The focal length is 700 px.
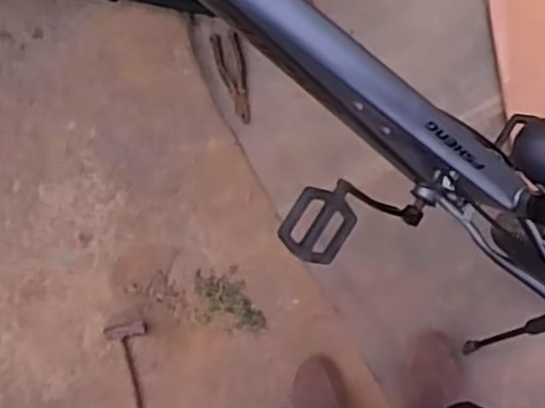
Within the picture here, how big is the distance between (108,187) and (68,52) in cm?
25.5

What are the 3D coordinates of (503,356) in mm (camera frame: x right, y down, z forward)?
(425, 280, 1228)

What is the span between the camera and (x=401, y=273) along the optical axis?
4.253ft

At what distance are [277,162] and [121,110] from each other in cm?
30.2

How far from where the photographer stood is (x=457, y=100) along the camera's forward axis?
4.157ft

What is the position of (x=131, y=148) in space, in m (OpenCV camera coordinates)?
(-0.249, -0.097, 1.362)

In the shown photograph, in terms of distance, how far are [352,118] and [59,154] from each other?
2.372ft

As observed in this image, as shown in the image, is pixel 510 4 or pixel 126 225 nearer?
pixel 510 4

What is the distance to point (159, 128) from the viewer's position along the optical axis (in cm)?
135.7

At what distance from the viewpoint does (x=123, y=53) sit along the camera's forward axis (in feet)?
4.529

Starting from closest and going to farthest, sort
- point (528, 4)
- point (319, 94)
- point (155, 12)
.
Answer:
point (319, 94) < point (528, 4) < point (155, 12)

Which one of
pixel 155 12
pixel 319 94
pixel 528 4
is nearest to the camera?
pixel 319 94

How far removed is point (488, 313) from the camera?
1.278m

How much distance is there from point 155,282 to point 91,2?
0.514 metres

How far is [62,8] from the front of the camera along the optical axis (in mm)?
1376

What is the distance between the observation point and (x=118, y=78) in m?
1.387

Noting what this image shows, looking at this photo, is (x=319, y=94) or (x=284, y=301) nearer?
(x=319, y=94)

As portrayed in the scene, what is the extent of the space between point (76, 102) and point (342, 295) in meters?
0.603

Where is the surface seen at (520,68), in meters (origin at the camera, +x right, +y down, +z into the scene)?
(0.443, -0.244, 1.231)

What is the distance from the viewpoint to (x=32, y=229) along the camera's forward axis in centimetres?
138.4

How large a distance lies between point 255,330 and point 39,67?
0.618 meters

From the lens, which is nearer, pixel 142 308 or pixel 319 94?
pixel 319 94

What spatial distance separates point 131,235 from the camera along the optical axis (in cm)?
136.0
